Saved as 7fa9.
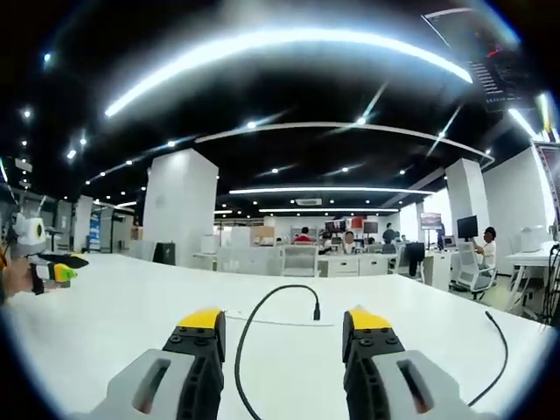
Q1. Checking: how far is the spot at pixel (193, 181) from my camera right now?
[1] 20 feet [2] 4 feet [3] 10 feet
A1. 3

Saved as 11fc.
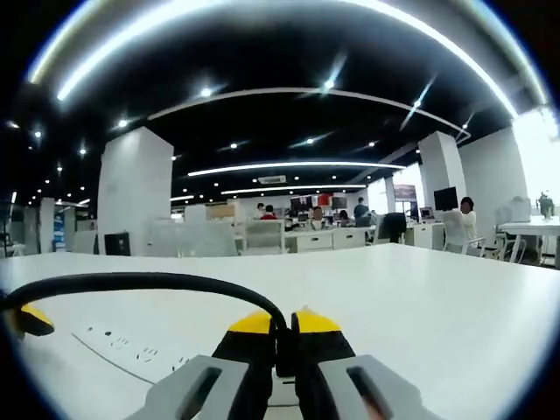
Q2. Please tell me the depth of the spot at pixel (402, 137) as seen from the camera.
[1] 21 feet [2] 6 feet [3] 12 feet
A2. 3

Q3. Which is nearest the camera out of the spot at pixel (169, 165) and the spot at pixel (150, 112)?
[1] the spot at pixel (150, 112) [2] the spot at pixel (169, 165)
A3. 1

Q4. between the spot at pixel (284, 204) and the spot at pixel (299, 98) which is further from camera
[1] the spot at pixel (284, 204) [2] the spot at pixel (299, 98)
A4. 1

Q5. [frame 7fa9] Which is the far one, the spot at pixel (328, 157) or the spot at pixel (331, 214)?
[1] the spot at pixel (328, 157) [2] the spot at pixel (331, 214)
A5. 2

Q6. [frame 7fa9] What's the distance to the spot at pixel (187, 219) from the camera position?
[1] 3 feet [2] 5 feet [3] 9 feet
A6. 3

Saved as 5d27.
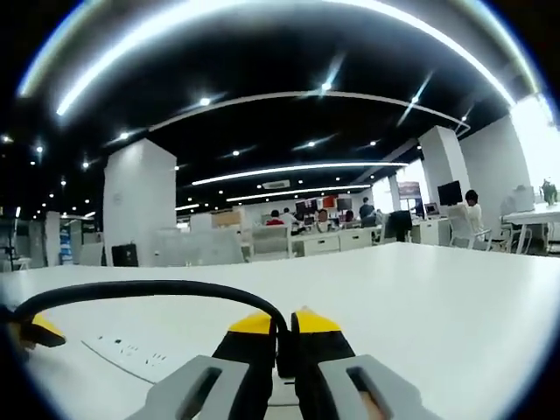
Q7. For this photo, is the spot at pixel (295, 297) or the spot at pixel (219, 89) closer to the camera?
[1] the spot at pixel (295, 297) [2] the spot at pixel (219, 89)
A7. 1

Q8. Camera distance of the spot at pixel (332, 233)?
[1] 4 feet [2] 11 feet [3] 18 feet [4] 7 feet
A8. 4

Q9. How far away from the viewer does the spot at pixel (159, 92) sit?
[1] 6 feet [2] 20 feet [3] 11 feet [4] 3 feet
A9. 1

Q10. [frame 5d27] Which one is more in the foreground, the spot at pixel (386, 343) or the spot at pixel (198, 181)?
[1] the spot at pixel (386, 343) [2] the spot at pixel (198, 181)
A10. 1

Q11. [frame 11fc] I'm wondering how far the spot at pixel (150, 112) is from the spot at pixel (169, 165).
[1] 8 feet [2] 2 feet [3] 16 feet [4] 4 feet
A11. 4

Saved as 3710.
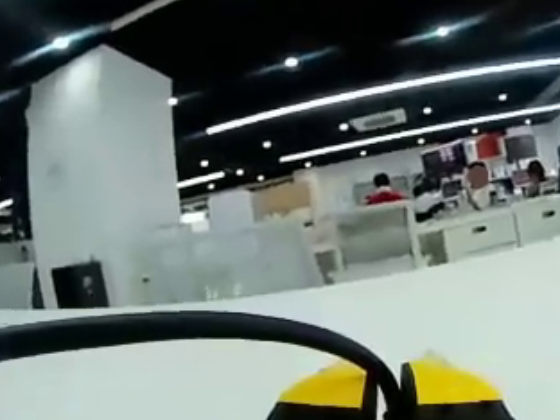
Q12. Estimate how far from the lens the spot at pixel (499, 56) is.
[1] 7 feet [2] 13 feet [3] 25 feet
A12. 2

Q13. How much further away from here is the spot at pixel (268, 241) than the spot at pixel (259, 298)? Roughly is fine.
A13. 1 foot

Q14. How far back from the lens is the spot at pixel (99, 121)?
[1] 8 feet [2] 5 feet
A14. 1

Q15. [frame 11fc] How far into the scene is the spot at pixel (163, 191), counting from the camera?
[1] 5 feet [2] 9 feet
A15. 2

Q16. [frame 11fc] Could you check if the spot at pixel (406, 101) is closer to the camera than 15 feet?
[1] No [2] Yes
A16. 2

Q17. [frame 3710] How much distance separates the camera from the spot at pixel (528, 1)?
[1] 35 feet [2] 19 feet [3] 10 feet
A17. 3

